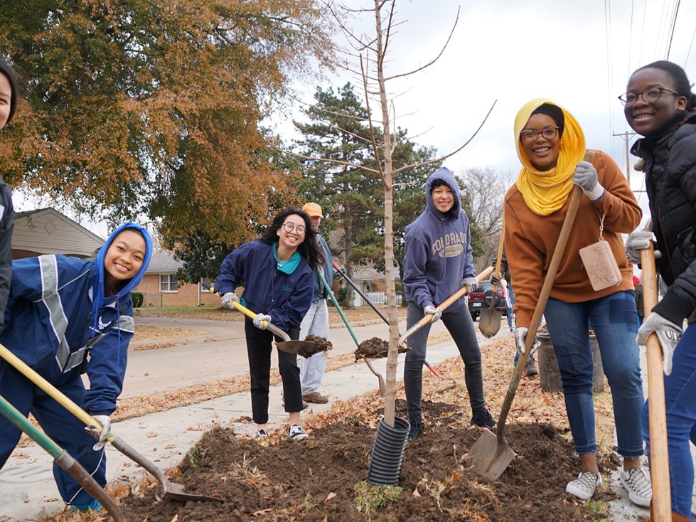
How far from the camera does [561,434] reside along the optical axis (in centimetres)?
393

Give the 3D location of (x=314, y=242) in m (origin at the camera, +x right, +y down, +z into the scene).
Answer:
(-0.28, -0.15, 4.59)

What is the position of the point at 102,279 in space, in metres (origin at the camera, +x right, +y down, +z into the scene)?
(-1.29, 0.10, 2.87)

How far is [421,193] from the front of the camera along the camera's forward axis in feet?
96.2

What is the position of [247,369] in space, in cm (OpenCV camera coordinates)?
(-165, 179, 909)

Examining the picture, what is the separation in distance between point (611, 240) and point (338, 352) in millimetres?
9126

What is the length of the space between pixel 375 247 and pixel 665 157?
2660 cm

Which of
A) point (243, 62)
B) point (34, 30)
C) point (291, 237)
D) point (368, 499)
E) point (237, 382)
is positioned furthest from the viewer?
point (243, 62)

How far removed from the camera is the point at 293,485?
288 centimetres

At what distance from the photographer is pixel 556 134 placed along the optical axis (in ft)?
9.70

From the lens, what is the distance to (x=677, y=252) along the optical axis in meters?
2.30

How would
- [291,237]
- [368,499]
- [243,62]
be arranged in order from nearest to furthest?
[368,499] → [291,237] → [243,62]

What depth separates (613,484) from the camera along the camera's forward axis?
3.04 m

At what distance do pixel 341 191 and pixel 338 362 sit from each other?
70.3 ft

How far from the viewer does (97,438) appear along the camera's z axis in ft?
8.63

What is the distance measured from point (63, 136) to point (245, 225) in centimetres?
518

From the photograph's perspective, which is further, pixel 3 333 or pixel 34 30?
pixel 34 30

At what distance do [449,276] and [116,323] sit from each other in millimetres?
2553

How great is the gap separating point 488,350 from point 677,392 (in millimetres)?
8879

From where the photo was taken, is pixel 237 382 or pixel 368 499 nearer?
pixel 368 499

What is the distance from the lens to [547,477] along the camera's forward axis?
3.06m

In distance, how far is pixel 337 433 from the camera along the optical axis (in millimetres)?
3781
